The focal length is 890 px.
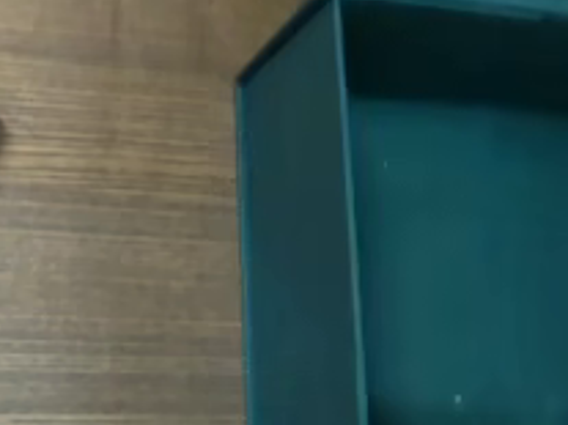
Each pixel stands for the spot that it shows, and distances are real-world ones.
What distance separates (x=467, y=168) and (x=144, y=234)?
0.142m

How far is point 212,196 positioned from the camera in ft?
1.125

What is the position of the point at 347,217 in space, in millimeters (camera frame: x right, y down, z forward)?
(17, 2, 275)

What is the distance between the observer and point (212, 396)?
325 millimetres

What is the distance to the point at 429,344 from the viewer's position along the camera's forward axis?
1.193ft

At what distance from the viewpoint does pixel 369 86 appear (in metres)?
0.366

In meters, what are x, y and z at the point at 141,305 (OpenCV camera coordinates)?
(-0.053, 0.034, 0.322)

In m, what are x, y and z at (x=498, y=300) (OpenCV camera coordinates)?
(0.084, 0.036, 0.380)

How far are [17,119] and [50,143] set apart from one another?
0.050 ft

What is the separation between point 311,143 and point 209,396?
10.0 centimetres

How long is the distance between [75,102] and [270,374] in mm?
123

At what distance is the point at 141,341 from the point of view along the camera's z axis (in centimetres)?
31.9

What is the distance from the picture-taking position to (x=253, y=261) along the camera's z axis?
0.337m

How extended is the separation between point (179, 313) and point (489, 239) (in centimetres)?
13.7

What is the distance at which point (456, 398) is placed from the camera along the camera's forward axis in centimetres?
36.3

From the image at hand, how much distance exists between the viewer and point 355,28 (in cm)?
31.1

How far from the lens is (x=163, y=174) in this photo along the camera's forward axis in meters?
0.337
